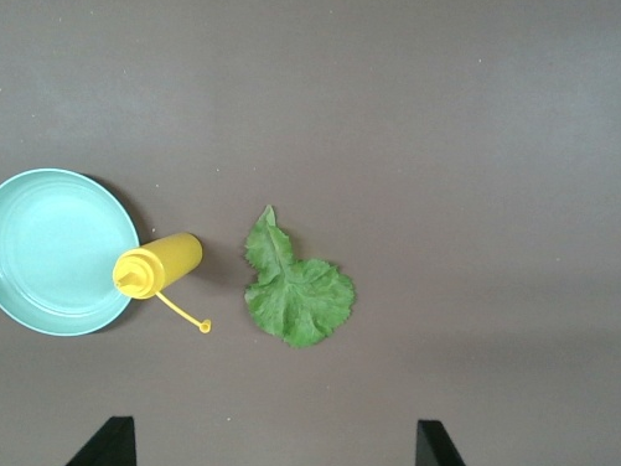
The side of the gripper that the bottle is on is the left.
The Euclidean distance from the gripper fingertips to the lettuce leaf is 16.1in.
The remaining forward travel before the fingers are even with the bottle is 11.1in.
